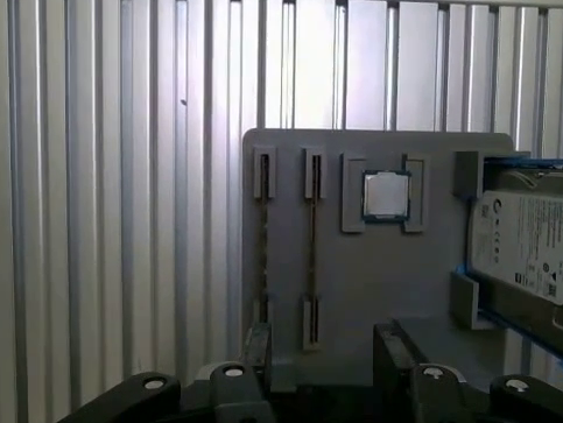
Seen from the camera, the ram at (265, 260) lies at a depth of 343 mm.
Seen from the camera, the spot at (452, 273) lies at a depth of 349 mm.
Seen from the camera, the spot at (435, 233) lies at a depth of 348 mm.
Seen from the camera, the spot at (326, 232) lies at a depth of 343 mm.
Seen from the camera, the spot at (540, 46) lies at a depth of 350 mm.
